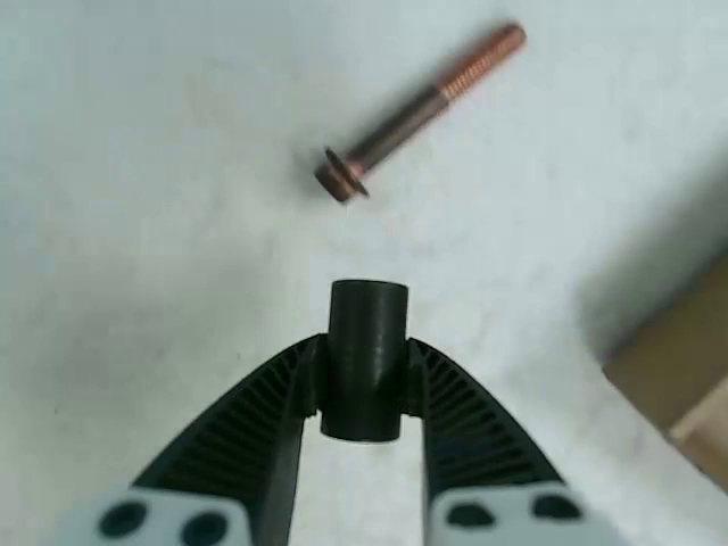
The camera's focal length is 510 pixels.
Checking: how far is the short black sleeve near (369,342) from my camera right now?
approx. 12.1 cm

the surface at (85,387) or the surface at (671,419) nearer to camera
the surface at (671,419)

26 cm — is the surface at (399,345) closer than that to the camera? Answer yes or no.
yes

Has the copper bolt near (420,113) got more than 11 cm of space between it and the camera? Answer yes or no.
yes

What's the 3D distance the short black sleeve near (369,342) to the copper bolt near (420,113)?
approx. 7.8 cm

